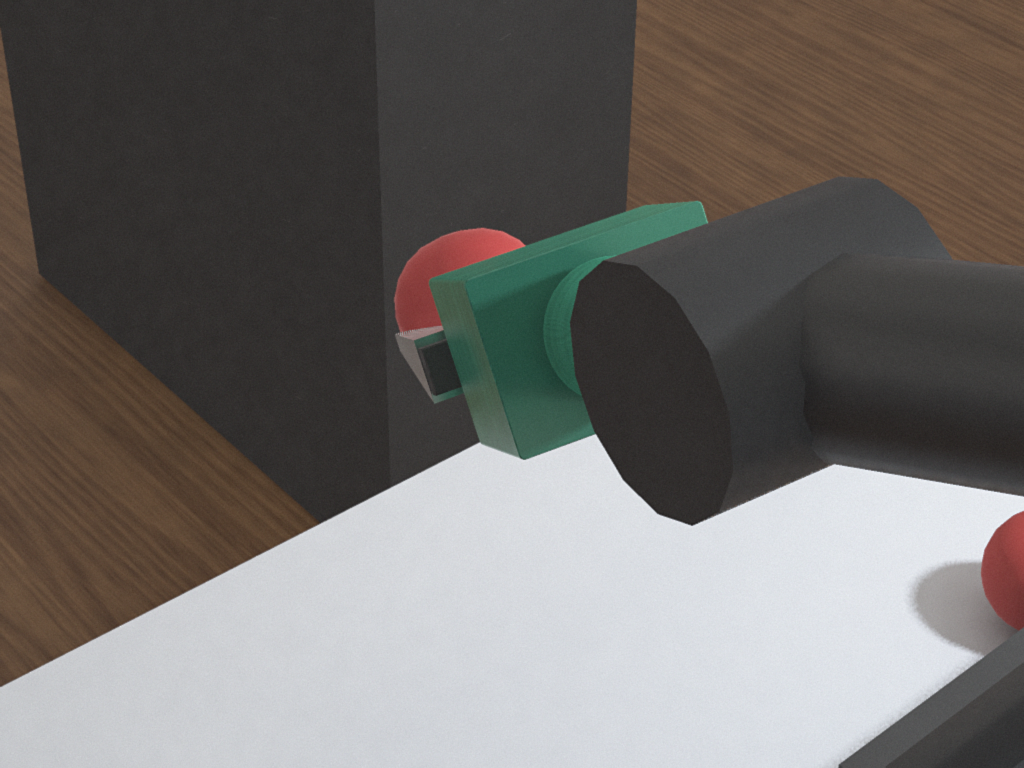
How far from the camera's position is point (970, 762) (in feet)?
2.805

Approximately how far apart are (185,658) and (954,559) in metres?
0.371

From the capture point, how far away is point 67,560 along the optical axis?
7.073ft

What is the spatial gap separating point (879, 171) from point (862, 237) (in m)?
2.352

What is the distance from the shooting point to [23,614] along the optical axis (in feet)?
6.862

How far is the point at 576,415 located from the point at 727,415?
0.549ft

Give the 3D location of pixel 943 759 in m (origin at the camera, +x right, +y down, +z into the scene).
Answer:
(0.174, 0.152, 0.833)

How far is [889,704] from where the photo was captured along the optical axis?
3.035 feet

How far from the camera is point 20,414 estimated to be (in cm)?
234.9

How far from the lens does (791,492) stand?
1.040 meters

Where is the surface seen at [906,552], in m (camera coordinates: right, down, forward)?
(0.192, 0.082, 1.005)

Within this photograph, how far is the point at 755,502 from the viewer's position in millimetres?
1034

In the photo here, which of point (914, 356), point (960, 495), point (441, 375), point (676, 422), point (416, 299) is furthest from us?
point (960, 495)

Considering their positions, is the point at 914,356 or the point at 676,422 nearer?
the point at 914,356

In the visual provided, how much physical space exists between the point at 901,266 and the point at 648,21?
8.880 feet

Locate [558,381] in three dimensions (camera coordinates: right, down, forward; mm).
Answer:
(14, -1, 623)

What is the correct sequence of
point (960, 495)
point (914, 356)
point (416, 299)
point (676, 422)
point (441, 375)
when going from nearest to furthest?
point (914, 356) → point (676, 422) → point (441, 375) → point (416, 299) → point (960, 495)

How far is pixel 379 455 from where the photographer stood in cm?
203.1

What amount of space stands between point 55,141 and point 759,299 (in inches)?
78.62

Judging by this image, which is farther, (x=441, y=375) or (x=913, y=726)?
(x=913, y=726)

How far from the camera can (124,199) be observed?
2.273 meters

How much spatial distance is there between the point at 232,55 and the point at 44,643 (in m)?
0.615

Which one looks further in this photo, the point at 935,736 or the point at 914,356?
the point at 935,736
